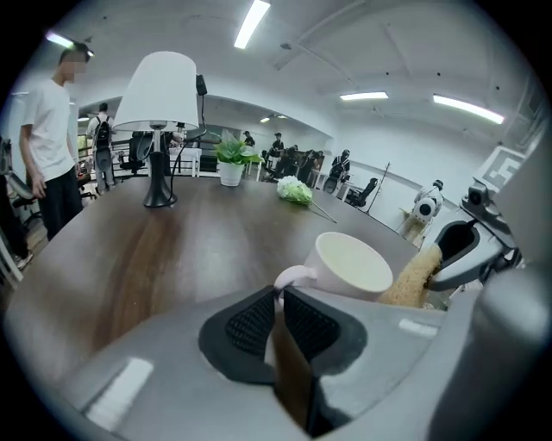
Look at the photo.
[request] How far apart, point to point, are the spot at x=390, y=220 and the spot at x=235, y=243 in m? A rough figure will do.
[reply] 4.0 meters
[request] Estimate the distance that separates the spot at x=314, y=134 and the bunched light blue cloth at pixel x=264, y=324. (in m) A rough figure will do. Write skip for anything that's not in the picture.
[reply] skip
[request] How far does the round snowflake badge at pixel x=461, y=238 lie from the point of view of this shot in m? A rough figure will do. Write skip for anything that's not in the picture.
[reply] skip
